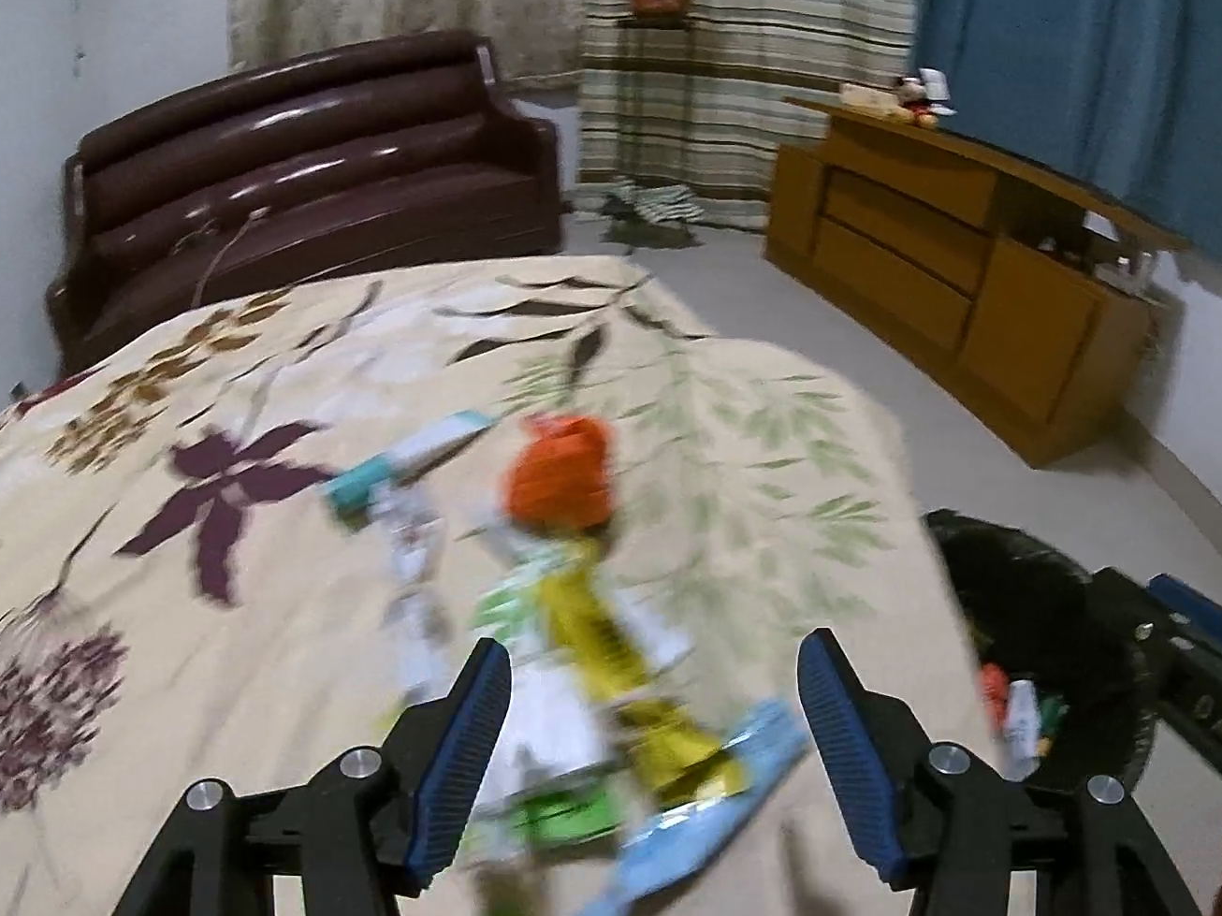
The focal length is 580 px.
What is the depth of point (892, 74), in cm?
165.0
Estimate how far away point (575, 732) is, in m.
0.139
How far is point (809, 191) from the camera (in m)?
1.687
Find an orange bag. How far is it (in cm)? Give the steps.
Pixel: (559, 478)
Endpoints: (510, 474), (606, 474)
Size in pixels = 606 - 510 = 96 px
Actual size ~ 3.5 cm
Depth = focal length * actual size / size in pixels = 580 * 3.5 / 96 = 21.1 cm
